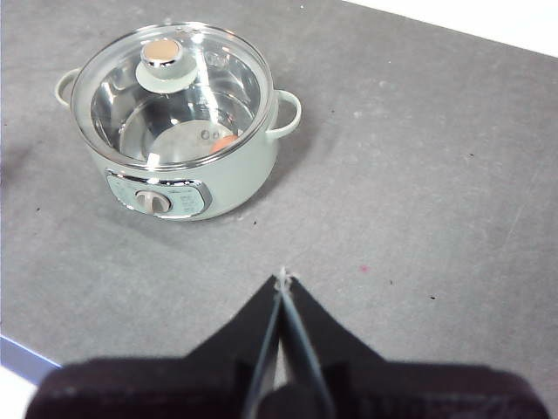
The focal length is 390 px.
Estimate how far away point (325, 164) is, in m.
0.589
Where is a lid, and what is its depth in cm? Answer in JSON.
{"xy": [170, 92], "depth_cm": 44.1}
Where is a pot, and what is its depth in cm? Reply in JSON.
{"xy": [219, 175], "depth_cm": 45.0}
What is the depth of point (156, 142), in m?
0.583
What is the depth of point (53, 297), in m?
0.485
